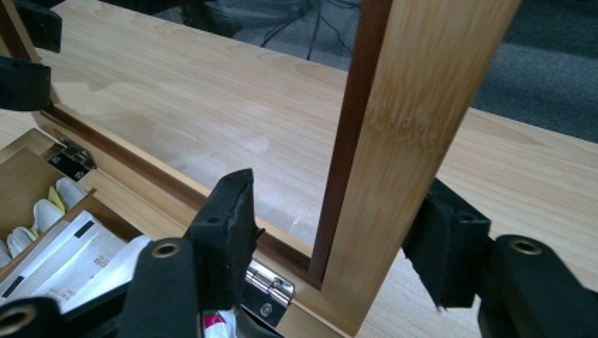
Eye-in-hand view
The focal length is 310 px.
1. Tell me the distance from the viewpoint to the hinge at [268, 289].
Depth: 12.7 centimetres.
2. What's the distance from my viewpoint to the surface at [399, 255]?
Somewhere near 20.4 centimetres.
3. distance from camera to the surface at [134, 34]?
The surface at [134, 34] sits about 39.3 centimetres away.
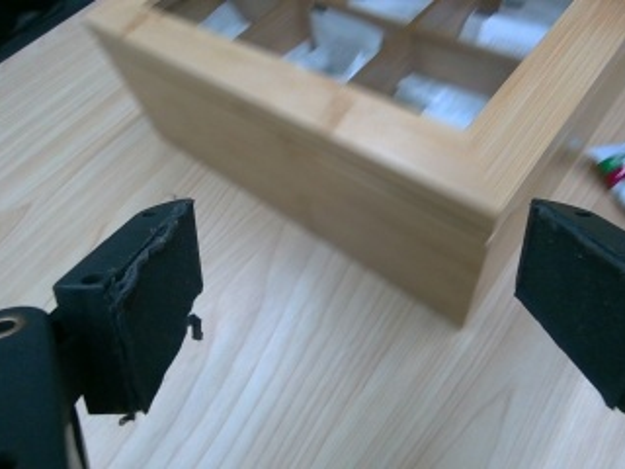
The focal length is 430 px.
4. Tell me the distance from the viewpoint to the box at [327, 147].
Depth: 15.1 centimetres.
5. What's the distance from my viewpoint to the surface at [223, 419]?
Somewhere near 18.5 centimetres.
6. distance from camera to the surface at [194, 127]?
The surface at [194, 127] sits about 23.0 centimetres away.
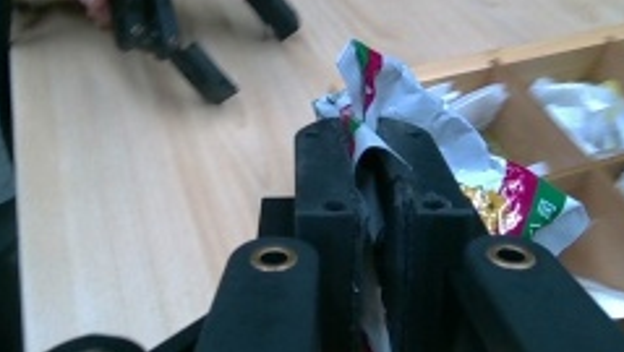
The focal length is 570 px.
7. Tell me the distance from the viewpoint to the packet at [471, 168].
Depth: 13.1 centimetres.
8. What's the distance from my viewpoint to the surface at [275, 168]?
Somewhere near 31.8 centimetres.
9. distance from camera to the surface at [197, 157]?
The surface at [197, 157] sits about 32.1 centimetres away.
